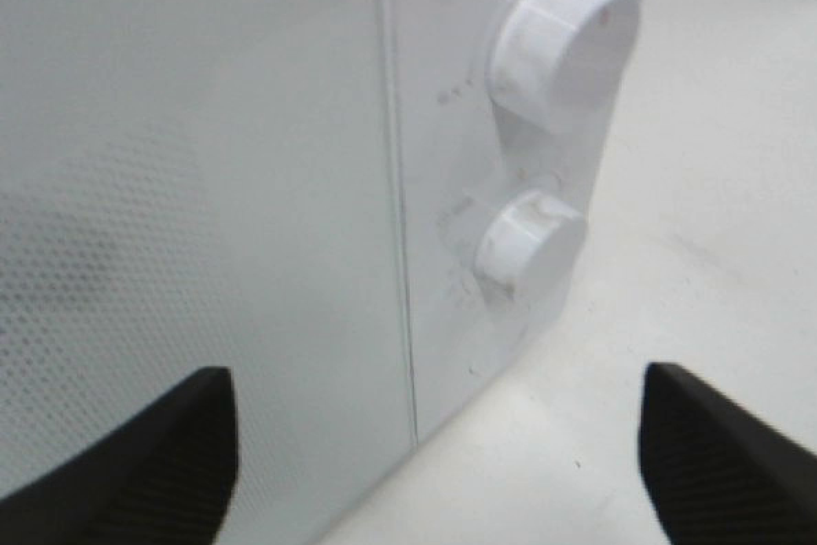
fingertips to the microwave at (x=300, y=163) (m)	0.033 to the left / 0.030 up / 0.062 forward
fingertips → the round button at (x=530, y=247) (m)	0.137
